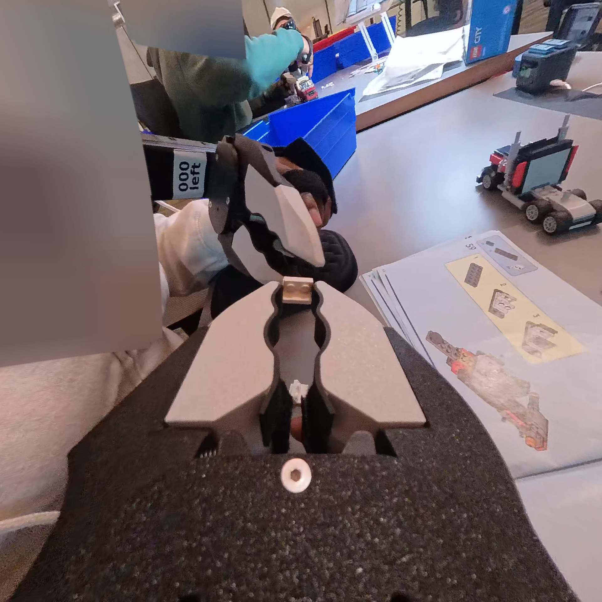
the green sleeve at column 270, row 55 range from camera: 764 mm
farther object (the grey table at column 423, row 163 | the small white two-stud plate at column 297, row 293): the grey table
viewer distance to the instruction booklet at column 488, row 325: 196 mm
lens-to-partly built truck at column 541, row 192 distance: 249 mm
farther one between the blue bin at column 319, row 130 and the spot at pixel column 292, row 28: the spot at pixel column 292, row 28
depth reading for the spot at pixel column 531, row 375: 165 mm
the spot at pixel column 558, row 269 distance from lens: 209 mm
